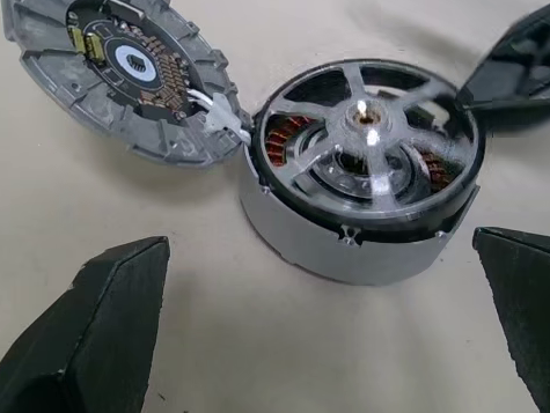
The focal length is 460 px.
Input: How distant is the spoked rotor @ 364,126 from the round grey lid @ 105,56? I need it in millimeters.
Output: 85
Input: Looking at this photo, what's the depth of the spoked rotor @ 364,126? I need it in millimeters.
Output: 154
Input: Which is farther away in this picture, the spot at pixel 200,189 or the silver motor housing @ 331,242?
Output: spot at pixel 200,189
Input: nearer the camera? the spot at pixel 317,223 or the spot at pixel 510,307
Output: spot at pixel 510,307
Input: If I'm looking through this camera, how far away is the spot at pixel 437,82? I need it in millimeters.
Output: 164
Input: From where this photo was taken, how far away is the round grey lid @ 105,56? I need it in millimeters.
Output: 133
